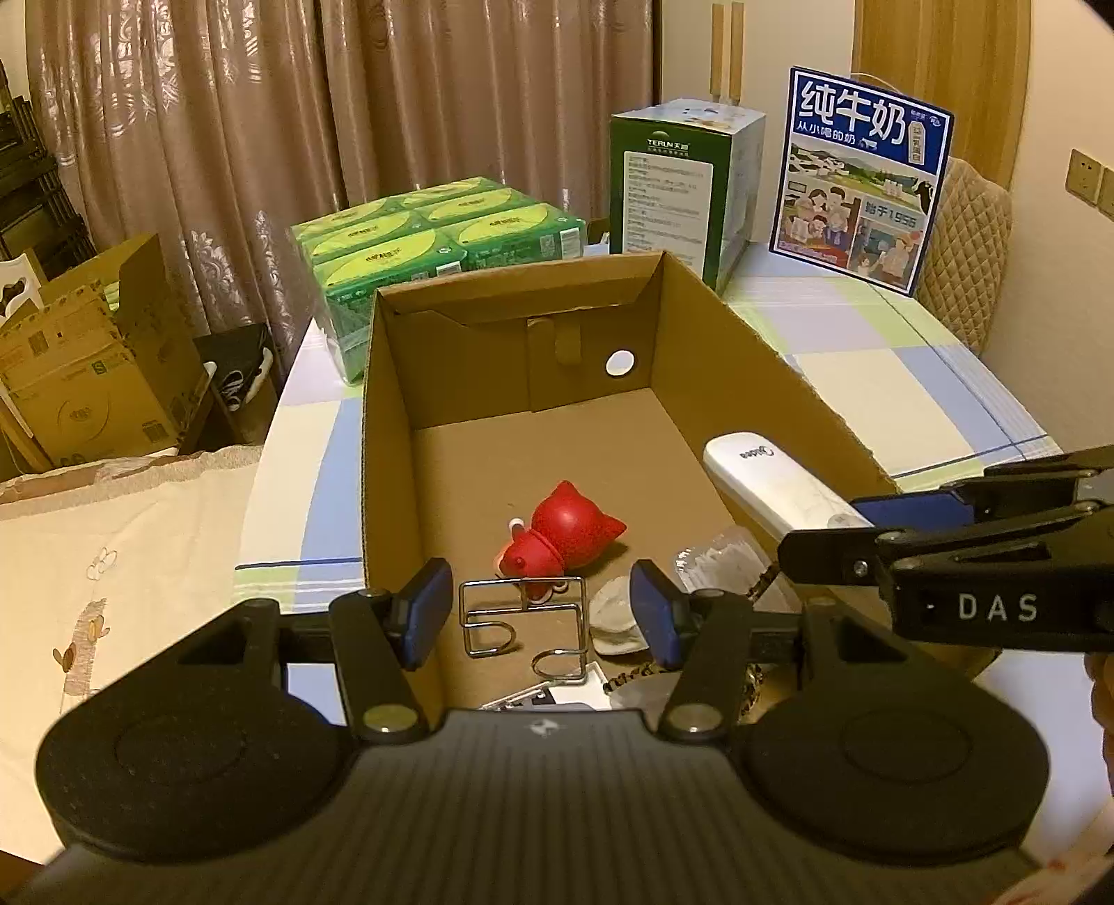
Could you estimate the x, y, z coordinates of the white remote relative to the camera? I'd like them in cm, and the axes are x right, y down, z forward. (8.4, 1.4, 18.8)
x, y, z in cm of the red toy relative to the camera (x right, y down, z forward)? (1.4, 5.0, 29.0)
